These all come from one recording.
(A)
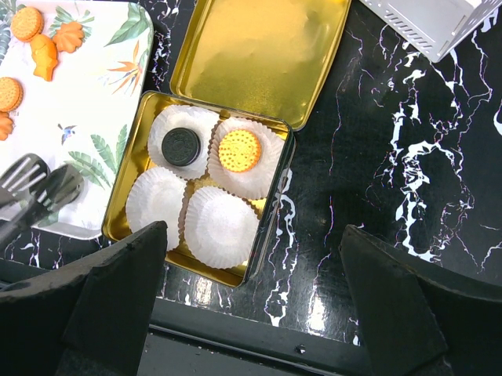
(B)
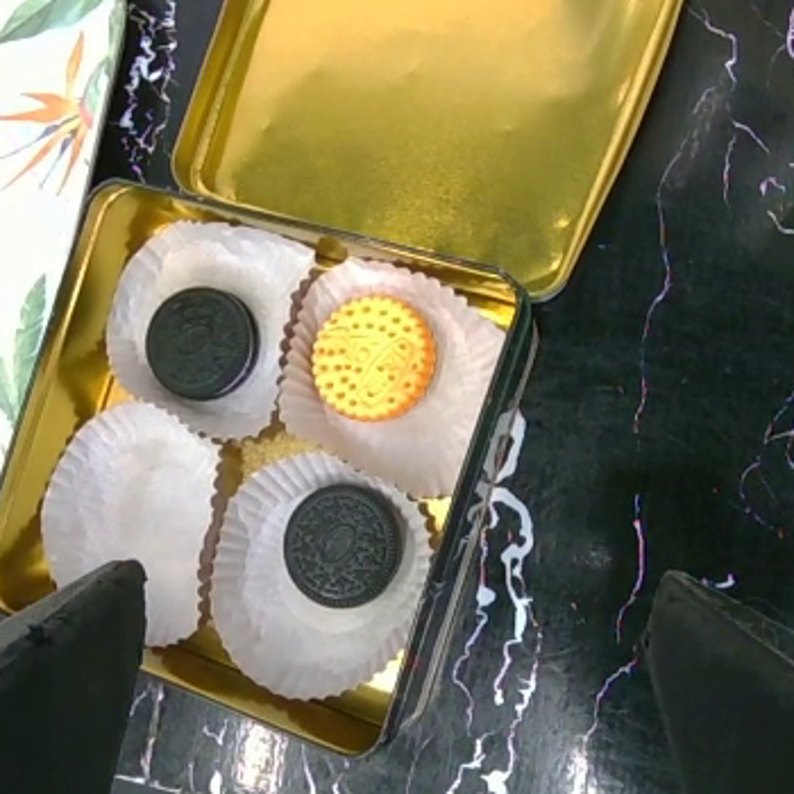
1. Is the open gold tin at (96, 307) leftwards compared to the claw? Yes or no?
Yes.
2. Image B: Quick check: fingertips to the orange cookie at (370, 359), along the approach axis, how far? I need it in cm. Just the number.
16.7
